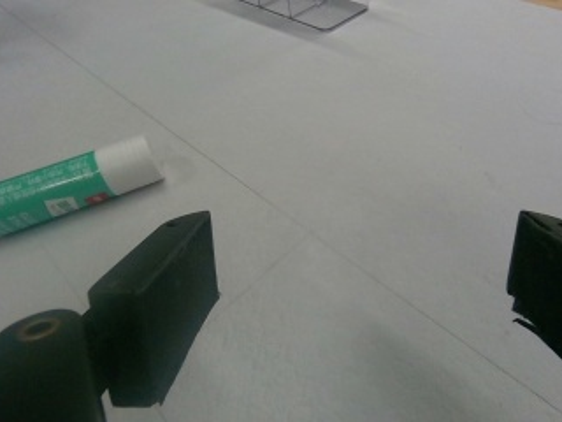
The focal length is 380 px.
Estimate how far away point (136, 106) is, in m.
0.263
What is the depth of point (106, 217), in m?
0.198
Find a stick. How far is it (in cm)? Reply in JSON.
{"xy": [53, 190], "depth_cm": 18.3}
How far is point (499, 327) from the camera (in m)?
0.147
